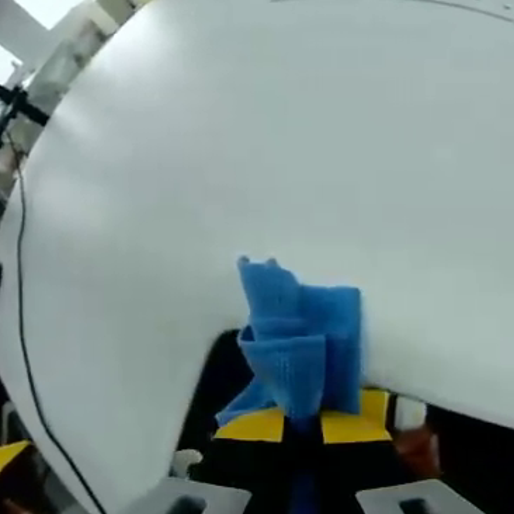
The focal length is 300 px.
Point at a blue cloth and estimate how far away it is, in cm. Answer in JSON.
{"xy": [298, 340], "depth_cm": 9.6}
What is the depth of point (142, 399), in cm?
16.7
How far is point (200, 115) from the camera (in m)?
0.209
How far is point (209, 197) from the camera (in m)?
0.184
